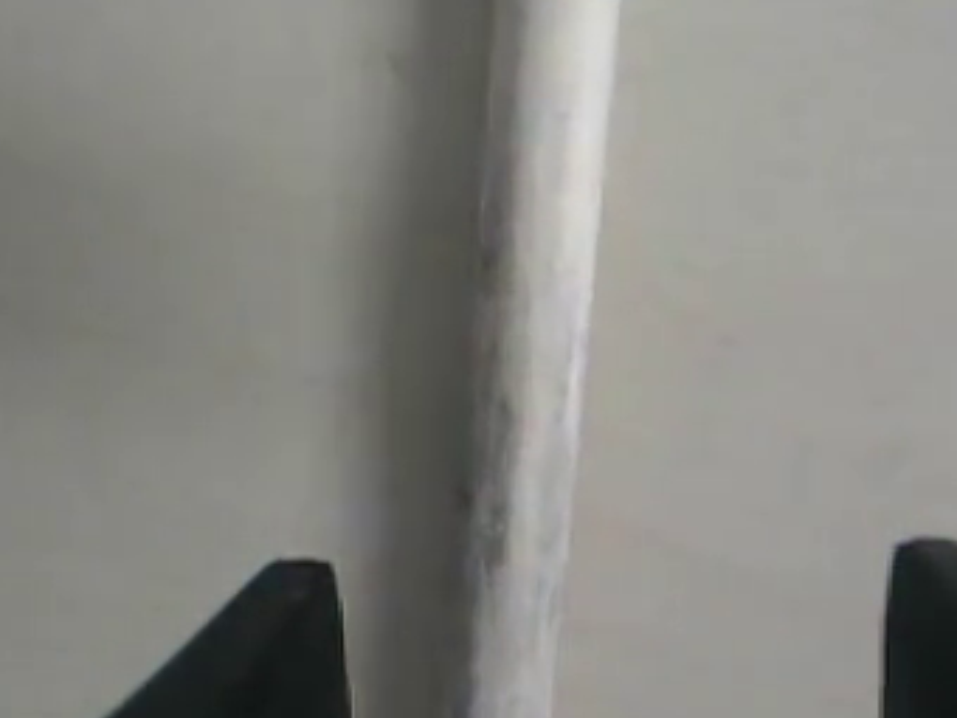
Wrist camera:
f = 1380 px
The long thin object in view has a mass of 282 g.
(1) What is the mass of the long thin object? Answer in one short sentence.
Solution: The long thin object has a mass of 282 g.
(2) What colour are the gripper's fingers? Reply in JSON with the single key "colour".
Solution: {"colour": "black"}
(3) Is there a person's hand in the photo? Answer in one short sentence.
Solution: No, there is no person's hand in the photo.
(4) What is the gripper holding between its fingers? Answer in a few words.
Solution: Nothing.
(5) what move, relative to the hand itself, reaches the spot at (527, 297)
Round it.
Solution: Looks like 0 inches left, 0 inches up and 2 inches forward.
